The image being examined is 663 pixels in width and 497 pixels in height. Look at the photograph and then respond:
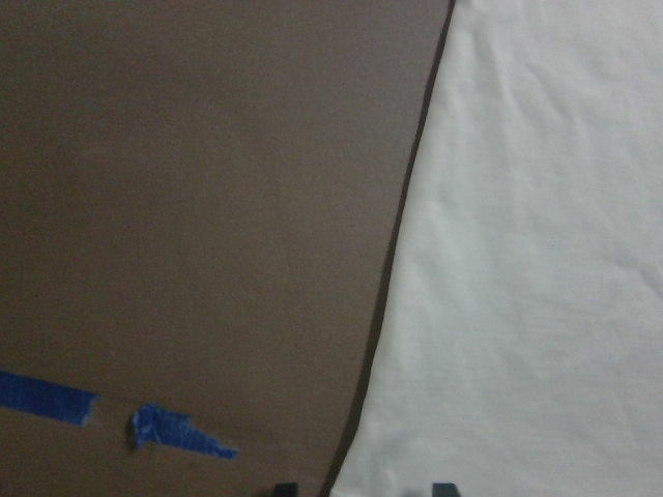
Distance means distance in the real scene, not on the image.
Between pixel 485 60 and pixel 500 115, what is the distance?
0.02 metres

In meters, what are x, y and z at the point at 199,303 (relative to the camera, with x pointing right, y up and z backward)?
(-0.043, -0.017, -0.156)

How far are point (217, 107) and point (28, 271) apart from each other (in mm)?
80

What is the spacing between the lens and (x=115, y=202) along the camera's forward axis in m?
0.15

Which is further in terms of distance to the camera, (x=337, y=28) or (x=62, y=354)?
(x=337, y=28)

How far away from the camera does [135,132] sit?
0.16 metres

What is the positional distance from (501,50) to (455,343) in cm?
11.4

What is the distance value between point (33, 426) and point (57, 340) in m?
0.03

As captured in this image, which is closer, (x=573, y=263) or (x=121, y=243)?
(x=121, y=243)

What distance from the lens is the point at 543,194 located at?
0.597 ft

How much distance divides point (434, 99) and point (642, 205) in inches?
3.66

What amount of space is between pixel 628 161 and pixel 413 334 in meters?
0.11

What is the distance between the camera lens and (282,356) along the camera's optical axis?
15.9 centimetres

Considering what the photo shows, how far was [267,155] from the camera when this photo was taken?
166 mm

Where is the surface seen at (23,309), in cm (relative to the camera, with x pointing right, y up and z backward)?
(-9.4, -1.8, -14.7)

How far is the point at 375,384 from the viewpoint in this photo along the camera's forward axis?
0.16 metres

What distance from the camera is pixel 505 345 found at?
0.563 ft

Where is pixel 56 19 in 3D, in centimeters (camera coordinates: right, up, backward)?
(-9.2, 7.7, -15.9)

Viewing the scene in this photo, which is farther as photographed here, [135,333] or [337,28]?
[337,28]

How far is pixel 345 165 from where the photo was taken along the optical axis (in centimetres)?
17.1

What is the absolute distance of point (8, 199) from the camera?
15.0 cm
